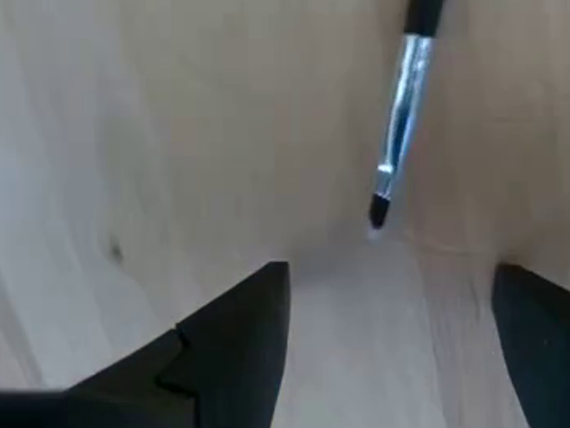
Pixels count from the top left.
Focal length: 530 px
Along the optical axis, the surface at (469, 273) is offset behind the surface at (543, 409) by 1 inch.
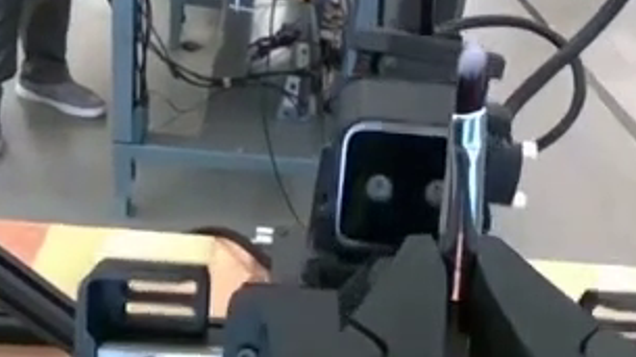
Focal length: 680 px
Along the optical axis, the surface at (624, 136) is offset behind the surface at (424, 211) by 103 inches.
